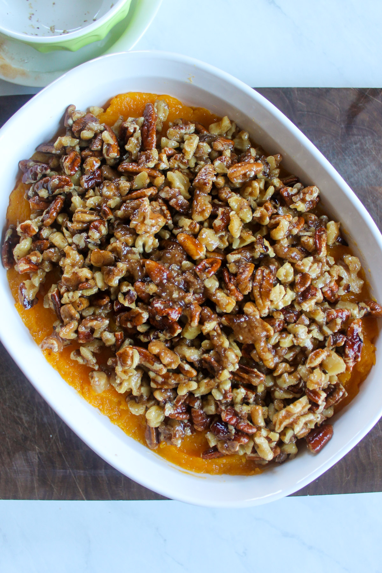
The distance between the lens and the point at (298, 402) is 0.351 m.
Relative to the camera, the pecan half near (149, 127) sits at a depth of 0.373 m.
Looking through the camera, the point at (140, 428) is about 0.377 m away.
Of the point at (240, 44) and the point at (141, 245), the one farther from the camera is the point at (240, 44).
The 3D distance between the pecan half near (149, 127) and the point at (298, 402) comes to 0.195 m.
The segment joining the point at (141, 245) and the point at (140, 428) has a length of 0.119 m.
